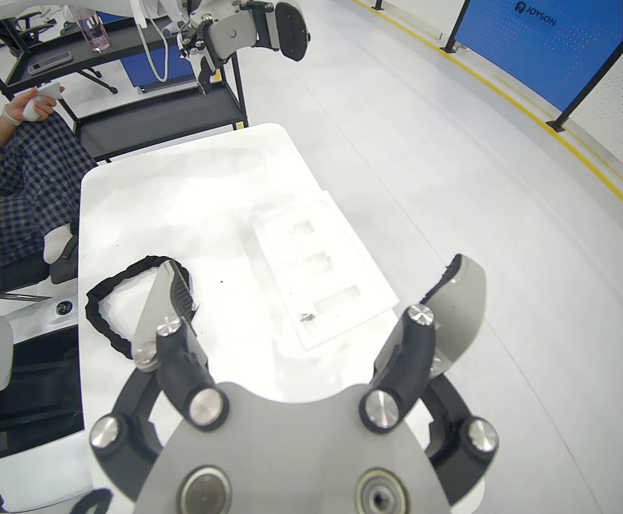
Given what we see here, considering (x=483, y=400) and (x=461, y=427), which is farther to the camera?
(x=483, y=400)

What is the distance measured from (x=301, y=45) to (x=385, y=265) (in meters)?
1.044

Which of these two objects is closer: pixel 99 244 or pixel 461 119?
pixel 99 244

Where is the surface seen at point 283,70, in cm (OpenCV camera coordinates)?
(-19.1, -158.1, 201.8)

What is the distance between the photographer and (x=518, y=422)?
84.3 centimetres

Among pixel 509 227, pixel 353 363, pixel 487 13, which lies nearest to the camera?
pixel 353 363

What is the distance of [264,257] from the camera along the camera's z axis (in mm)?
523

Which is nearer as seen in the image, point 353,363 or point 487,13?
point 353,363

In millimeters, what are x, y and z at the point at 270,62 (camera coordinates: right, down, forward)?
(-316, -1722, 2090)

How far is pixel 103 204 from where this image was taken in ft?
1.851

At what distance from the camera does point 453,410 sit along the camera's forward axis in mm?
73

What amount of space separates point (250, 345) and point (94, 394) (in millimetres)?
286

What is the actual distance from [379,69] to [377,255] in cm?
197.2

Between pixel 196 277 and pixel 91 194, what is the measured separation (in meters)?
0.385

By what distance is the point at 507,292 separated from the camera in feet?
3.614

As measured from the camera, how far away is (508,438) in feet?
2.680

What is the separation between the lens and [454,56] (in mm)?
2315

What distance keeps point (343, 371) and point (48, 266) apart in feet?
2.899

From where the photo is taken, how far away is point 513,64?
1.897 meters

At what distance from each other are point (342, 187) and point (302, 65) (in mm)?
1494

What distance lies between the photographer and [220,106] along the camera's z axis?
105.6cm

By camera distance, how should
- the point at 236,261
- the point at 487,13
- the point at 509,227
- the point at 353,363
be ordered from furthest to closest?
the point at 487,13 > the point at 509,227 > the point at 236,261 > the point at 353,363

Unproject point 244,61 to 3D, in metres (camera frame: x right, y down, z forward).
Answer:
(-0.564, -1.743, 2.100)
